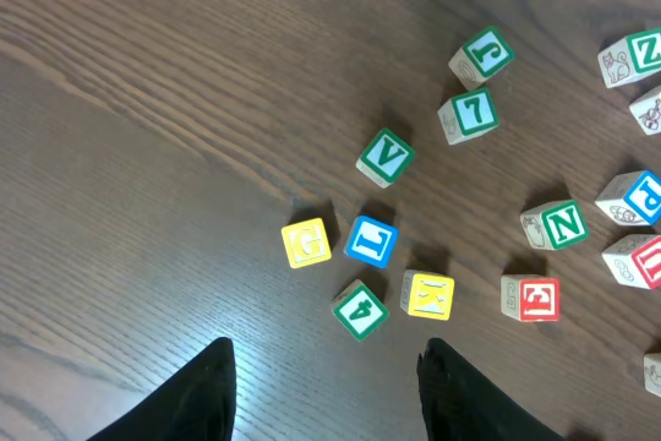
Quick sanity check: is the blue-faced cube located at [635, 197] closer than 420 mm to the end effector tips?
yes

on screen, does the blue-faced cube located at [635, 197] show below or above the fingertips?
above

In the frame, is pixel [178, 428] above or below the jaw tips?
below

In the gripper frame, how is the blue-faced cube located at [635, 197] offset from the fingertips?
right 228 mm, down 39 mm and forward 196 mm

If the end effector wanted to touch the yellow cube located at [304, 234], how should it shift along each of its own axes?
left 14 mm, down 61 mm and forward 178 mm

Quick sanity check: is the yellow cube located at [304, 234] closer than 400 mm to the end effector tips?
yes

